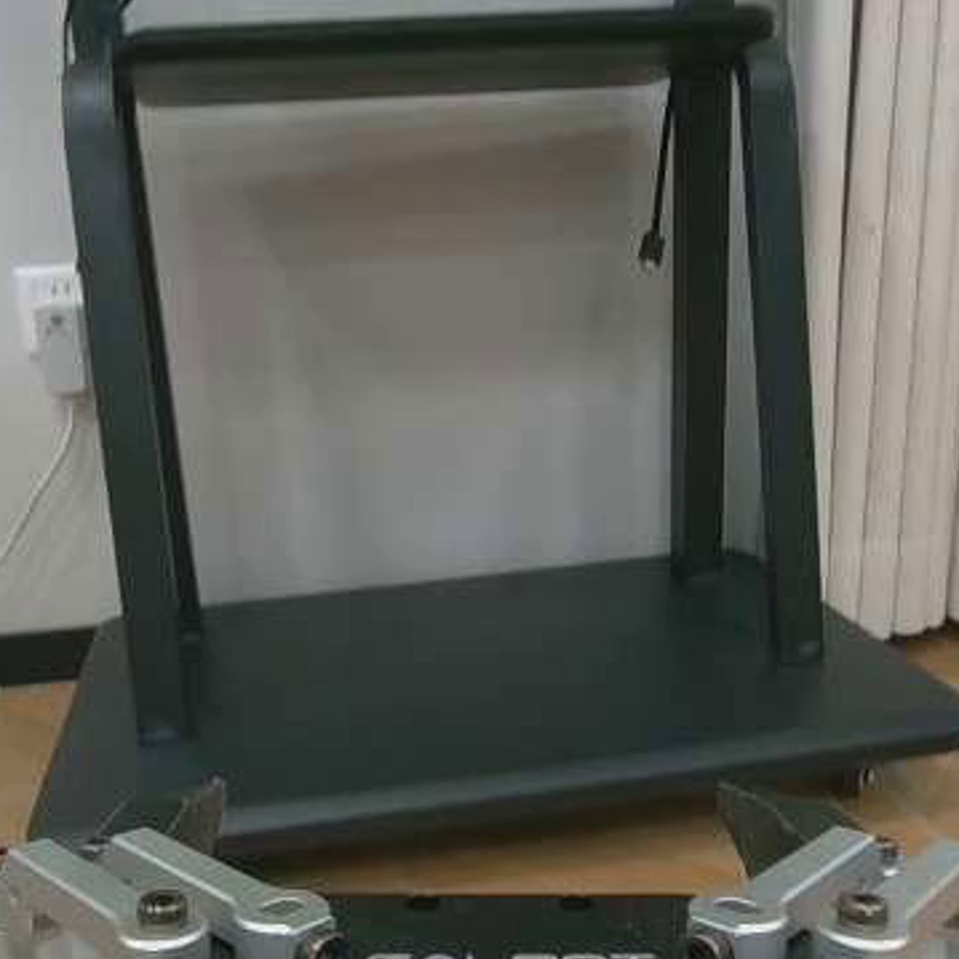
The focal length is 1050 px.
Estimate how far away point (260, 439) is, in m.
1.080
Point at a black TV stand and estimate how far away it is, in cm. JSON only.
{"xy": [372, 714], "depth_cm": 82.4}
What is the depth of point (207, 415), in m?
1.066
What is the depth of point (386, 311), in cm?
105.5
